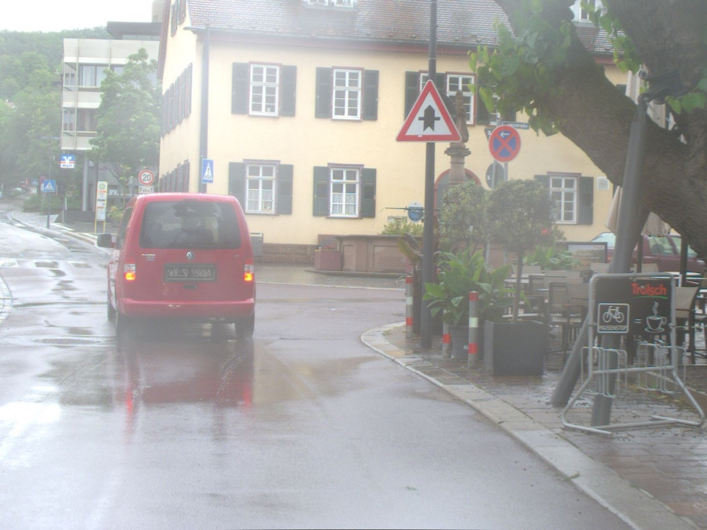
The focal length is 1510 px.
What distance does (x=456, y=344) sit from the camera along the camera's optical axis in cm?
1664

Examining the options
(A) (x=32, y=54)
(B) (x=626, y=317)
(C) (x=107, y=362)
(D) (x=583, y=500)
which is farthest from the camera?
(A) (x=32, y=54)

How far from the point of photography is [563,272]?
65.5 ft

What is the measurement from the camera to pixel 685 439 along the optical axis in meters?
10.6

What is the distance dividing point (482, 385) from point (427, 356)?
342 centimetres

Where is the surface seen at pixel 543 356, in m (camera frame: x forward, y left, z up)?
(14.62, -1.83, -0.87)

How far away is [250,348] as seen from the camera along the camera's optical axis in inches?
721

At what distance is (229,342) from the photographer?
60.1 ft

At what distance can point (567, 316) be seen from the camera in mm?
17398

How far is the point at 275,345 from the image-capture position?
59.2 ft

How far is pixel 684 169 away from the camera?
1138 centimetres

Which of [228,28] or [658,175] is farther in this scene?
[228,28]

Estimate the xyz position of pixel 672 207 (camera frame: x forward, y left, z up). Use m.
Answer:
(11.52, -2.43, 0.43)

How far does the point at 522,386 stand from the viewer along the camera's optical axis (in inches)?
566

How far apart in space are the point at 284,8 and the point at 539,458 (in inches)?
1544

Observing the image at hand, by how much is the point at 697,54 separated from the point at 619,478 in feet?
9.95

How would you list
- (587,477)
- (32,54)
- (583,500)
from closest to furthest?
(583,500) < (587,477) < (32,54)

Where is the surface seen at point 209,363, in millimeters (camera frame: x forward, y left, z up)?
(18282, 1743, -1178)

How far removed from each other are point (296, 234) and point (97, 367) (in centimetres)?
2935

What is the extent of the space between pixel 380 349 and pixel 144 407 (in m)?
2.93

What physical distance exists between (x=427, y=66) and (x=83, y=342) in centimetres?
3134

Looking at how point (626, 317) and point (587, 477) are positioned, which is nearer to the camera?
point (587, 477)

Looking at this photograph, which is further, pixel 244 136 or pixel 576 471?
pixel 244 136
